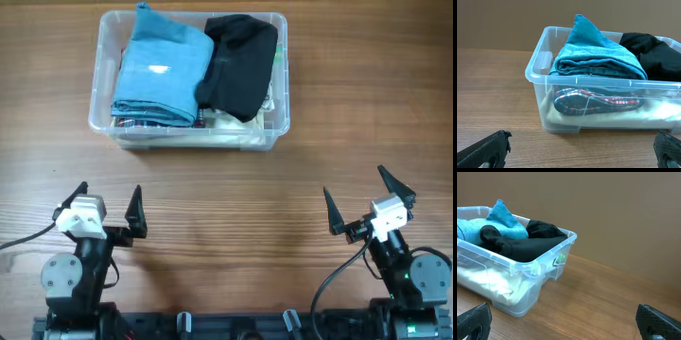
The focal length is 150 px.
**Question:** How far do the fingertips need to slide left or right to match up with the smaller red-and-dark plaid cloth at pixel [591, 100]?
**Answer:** For the fingers to line up with the smaller red-and-dark plaid cloth at pixel [591, 100], the hand should shift 0.6in right.

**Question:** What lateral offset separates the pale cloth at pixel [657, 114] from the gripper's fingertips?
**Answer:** The TCP must translate sideways to align with the pale cloth at pixel [657, 114], by 5.6in right.

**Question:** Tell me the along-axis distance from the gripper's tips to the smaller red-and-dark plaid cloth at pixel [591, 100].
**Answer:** Only counting the approach direction, the smaller red-and-dark plaid cloth at pixel [591, 100] is forward of the fingertip plane by 5.3in.

